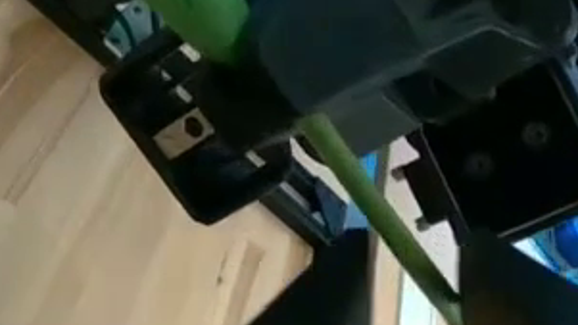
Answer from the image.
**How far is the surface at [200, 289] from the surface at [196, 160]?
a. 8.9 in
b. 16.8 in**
b

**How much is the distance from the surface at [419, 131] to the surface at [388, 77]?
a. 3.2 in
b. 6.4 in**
a

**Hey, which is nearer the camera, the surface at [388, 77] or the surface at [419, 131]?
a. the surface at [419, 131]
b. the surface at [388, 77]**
b

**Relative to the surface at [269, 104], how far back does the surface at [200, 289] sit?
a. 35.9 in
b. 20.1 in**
b

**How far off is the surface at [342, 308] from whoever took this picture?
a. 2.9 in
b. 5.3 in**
a

